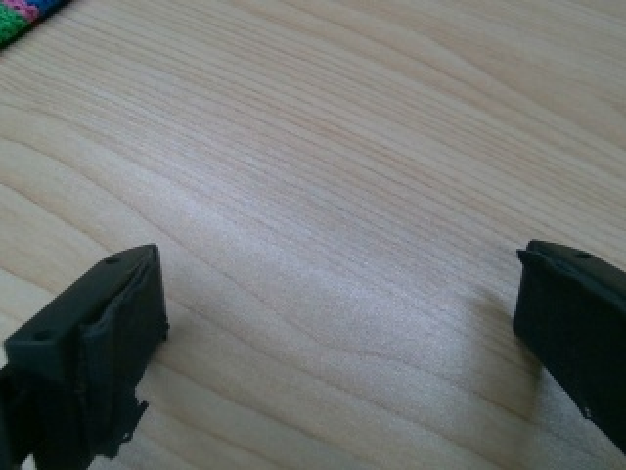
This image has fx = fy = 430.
[INFO] larger camera distance the spot at pixel 81,416 or the spot at pixel 190,232: the spot at pixel 190,232
[INFO] estimated depth of the spot at pixel 617,173: 0.12 m
[INFO] camera range to the spot at pixel 548,175: 0.12 m
[INFO] the spot at pixel 581,71 depth value: 0.14 m
[INFO] the spot at pixel 478,28 observed depth: 0.15 m
[INFO] depth reading for the spot at pixel 488,140: 0.13 m
